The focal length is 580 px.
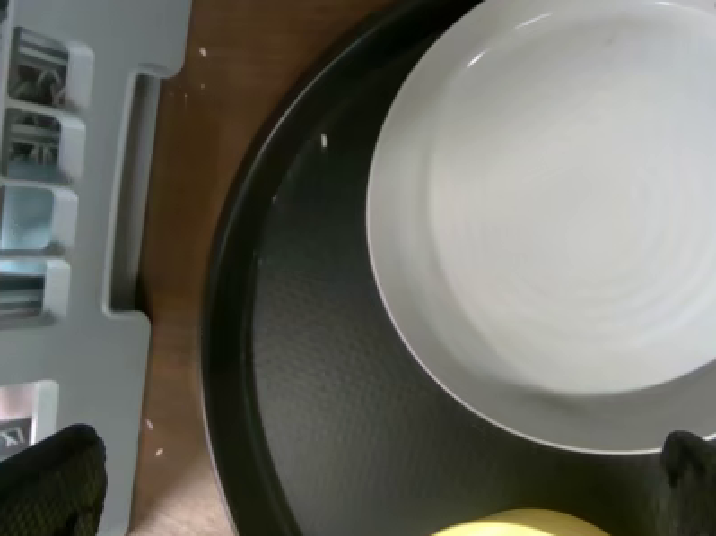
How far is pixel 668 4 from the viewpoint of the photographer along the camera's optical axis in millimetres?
207

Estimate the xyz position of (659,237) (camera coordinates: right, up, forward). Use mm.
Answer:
(117, 12, 221)

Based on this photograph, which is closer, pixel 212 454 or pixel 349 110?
pixel 349 110

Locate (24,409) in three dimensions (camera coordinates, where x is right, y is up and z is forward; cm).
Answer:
(-19.2, -8.1, 34.3)

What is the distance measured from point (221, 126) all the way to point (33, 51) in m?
0.104

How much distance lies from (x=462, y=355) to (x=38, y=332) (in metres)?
0.235

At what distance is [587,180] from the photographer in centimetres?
23.5

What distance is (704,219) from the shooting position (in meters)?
0.213

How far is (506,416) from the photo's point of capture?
0.786 feet

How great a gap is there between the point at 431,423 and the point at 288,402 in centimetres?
8.7

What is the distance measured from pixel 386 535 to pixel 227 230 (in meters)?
0.179

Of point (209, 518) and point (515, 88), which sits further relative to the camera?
point (209, 518)

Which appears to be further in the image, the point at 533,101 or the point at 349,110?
the point at 349,110

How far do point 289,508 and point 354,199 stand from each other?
17.3 centimetres

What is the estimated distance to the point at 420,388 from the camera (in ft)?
0.923

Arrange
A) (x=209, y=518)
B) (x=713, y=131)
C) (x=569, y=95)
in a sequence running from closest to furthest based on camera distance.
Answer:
(x=713, y=131), (x=569, y=95), (x=209, y=518)

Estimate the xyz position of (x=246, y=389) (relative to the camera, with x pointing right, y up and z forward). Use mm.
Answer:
(-64, -70, 340)

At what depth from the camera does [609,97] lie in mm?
229

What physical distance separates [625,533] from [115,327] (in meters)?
0.299

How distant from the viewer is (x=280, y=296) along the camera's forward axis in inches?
12.84

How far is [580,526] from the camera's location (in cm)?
23.0

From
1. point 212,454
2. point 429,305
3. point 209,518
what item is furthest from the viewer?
point 209,518

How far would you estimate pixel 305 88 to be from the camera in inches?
11.49
